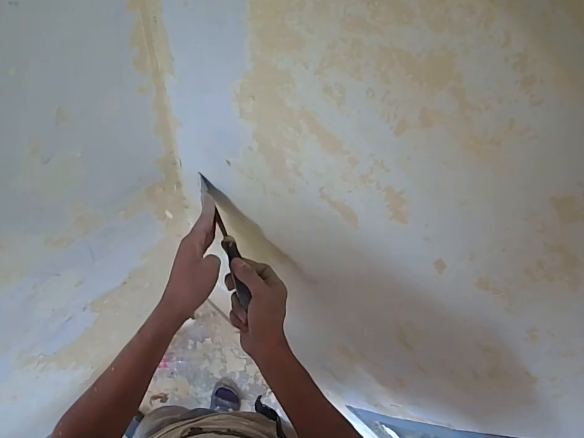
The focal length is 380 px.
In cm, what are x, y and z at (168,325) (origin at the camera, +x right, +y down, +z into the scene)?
(-13.0, 11.5, 37.8)

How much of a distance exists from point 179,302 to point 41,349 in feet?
1.219

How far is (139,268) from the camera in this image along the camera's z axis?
655 millimetres

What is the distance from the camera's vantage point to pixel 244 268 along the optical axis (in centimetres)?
43.9

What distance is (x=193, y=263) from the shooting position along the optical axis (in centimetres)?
39.8

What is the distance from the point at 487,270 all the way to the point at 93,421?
1.276 feet

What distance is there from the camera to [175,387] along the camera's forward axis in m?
1.257

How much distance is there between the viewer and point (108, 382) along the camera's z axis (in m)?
0.335

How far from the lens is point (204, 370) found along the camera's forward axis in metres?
1.295

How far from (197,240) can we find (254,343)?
0.138 m

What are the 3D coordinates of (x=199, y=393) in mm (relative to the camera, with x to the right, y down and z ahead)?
(-328, 652, 1272)

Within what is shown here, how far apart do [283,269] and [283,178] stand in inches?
8.40

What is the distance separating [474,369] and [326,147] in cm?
25.3

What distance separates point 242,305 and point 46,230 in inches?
9.76

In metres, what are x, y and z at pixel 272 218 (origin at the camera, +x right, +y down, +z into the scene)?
(-0.022, -0.001, 0.429)

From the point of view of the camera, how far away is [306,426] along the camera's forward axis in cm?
40.1

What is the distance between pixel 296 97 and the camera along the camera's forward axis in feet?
0.819

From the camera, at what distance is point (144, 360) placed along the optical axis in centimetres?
35.9
